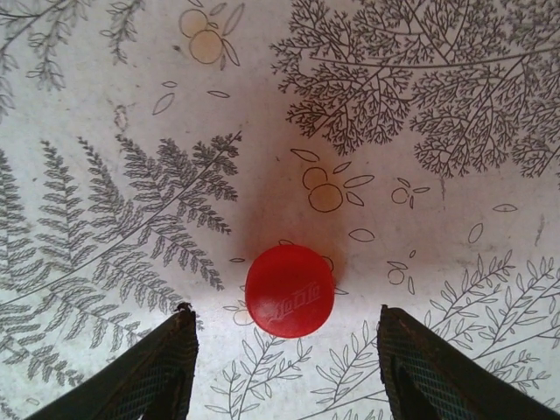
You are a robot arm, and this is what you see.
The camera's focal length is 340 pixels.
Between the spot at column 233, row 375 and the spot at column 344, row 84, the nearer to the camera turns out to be the spot at column 344, row 84.
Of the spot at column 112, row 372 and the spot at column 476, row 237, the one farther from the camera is the spot at column 476, row 237.
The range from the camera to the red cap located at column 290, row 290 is 11.0 cm.
